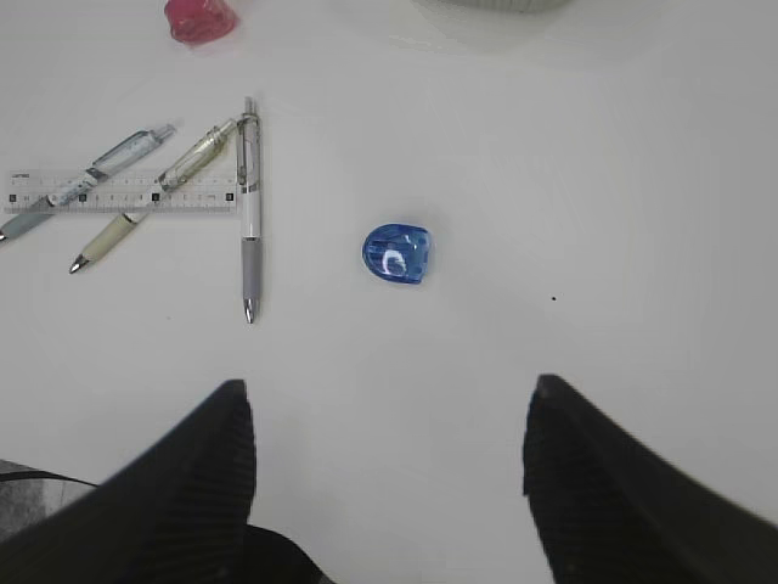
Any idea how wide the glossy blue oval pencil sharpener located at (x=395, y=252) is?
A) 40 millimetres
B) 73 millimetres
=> A
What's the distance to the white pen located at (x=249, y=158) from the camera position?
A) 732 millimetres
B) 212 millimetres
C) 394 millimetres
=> C
